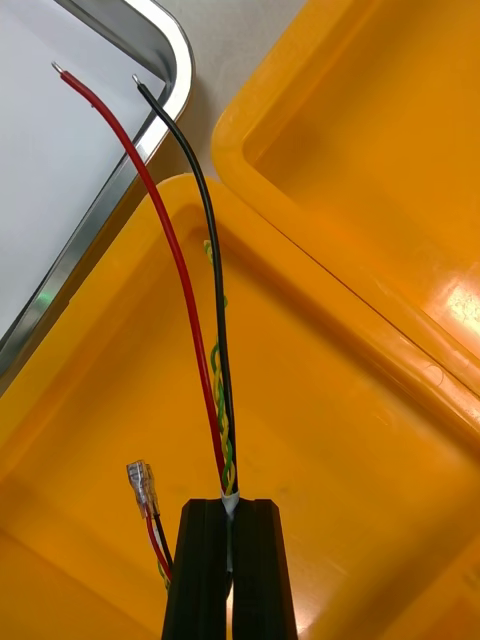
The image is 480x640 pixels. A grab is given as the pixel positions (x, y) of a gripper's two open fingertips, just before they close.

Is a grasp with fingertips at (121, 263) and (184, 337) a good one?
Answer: No

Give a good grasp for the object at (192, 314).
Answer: [[190, 236], [193, 371]]

